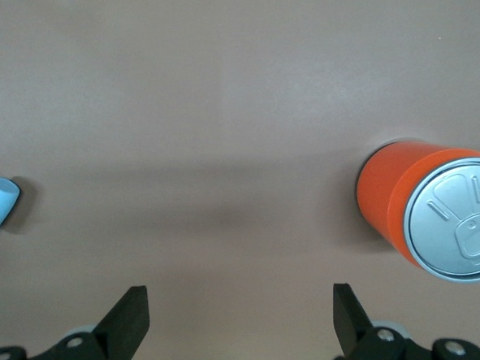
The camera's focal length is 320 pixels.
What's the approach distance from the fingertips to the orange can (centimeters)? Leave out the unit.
23.1

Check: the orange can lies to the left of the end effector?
nope

